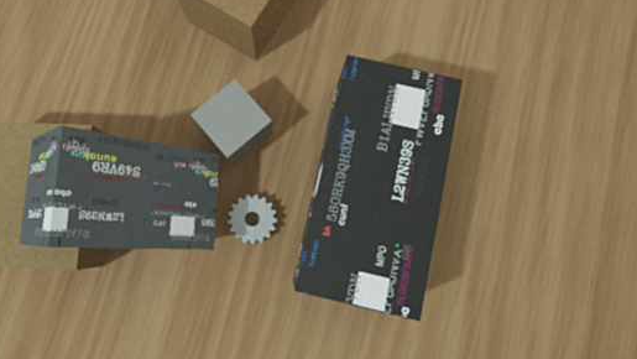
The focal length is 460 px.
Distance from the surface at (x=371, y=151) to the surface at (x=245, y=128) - 0.076m
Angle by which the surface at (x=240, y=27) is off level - 89°
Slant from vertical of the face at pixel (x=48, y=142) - 43°
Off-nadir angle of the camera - 9°
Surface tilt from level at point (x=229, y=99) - 0°
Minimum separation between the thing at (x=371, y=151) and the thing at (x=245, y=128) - 0.035m
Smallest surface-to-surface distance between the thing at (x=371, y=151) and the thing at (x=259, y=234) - 0.018m
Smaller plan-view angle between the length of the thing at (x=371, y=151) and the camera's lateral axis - 78°
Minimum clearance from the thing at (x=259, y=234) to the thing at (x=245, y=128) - 0.022m
